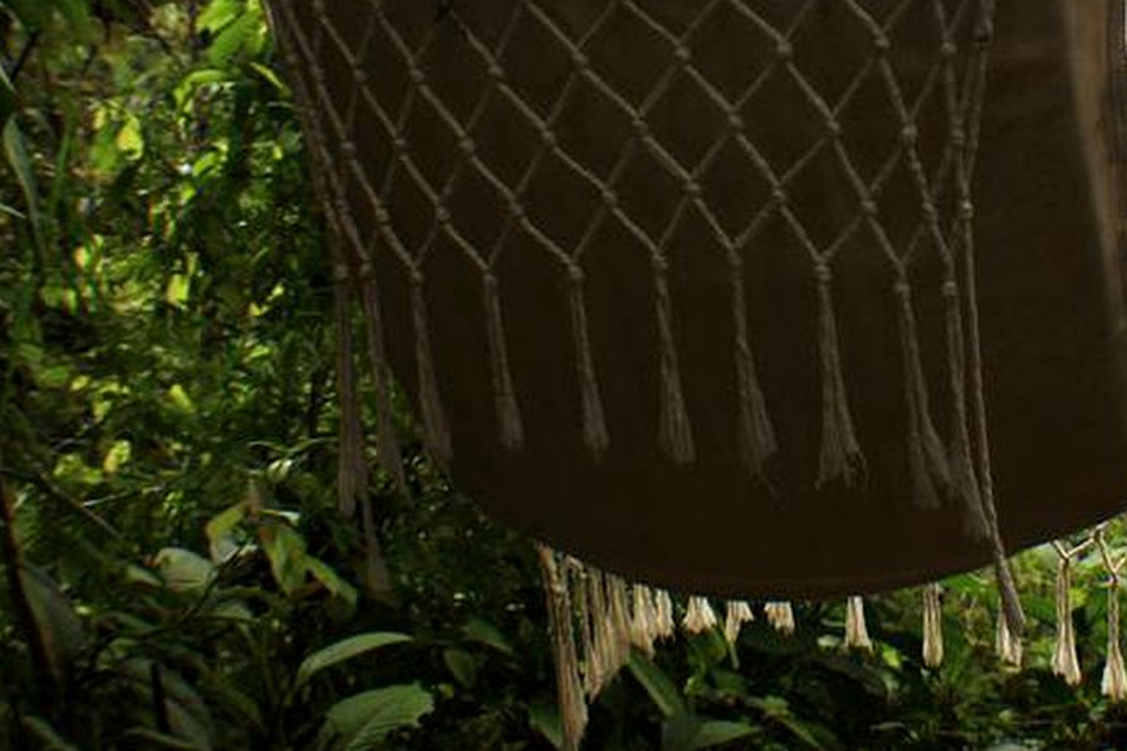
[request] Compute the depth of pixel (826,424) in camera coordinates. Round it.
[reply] It's about 2.0 m away.
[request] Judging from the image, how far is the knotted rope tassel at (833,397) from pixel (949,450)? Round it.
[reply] Estimated: 0.1 m.
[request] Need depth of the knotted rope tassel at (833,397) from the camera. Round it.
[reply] Looks like 2.0 m.
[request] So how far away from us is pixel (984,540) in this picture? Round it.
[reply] About 2.0 m from the camera.
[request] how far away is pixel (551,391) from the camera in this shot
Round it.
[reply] It's roughly 2.1 m from the lens.
